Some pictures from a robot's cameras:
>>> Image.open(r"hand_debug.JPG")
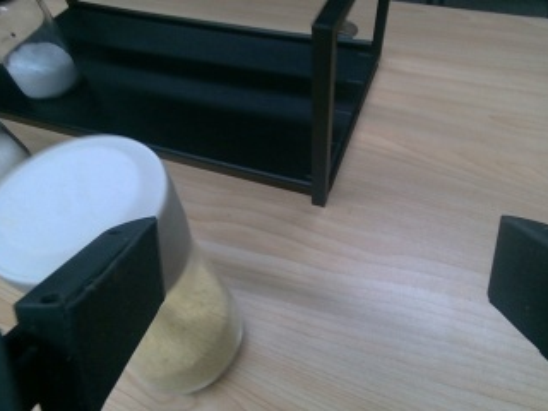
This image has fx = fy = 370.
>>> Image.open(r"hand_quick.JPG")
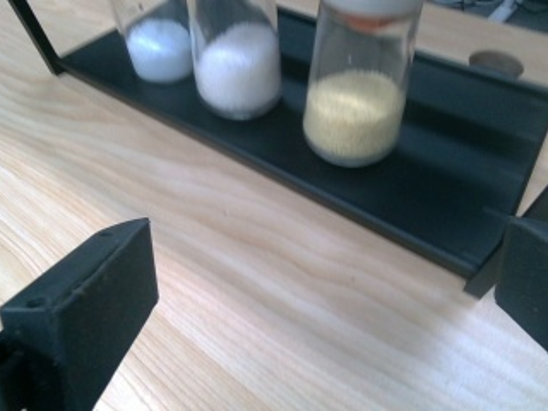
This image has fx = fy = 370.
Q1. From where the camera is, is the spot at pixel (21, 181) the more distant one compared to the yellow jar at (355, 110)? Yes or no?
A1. Yes.

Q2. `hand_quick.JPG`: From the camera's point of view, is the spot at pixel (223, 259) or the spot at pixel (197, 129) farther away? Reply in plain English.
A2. The spot at pixel (197, 129), I'd say.

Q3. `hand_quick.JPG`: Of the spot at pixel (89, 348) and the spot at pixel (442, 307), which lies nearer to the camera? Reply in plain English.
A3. The spot at pixel (89, 348) is closer.

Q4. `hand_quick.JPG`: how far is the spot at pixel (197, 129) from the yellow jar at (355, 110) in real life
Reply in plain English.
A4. Around 11.9 cm, point to point.

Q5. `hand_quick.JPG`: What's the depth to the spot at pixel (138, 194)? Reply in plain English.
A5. Depth: 25.5 cm.

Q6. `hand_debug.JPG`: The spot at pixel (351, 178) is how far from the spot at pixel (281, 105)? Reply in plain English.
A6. That's roughly 11.8 cm.

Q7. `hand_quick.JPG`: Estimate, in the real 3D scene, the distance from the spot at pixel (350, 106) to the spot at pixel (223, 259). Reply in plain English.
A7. Straight line: 11.5 cm.

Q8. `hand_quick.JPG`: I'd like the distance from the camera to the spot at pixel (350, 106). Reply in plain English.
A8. Close to 21.4 cm.

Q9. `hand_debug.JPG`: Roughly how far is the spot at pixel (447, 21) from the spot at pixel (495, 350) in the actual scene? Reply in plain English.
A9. I get 36.4 cm.

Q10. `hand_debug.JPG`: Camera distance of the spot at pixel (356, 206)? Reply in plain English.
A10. 23.7 cm from the camera.

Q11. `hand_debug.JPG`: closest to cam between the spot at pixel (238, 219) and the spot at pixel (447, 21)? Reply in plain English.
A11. The spot at pixel (238, 219).

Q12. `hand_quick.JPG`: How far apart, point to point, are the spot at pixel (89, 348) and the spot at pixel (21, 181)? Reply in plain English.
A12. About 25.1 cm, straight-line.

